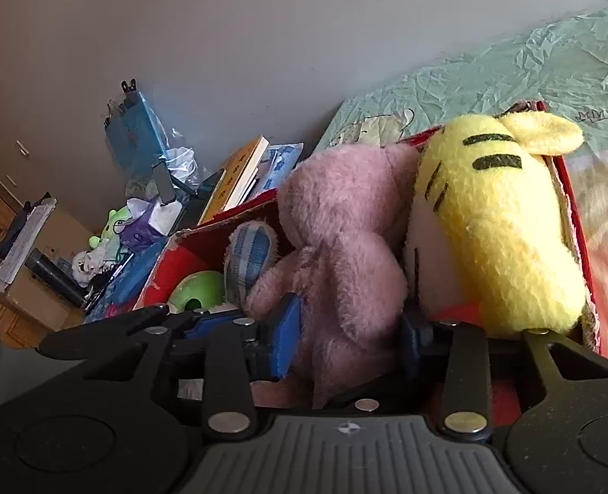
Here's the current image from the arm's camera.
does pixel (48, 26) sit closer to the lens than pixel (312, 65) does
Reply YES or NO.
NO.
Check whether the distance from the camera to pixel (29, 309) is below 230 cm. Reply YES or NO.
YES.
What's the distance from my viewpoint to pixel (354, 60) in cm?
Approximately 59.5 cm.
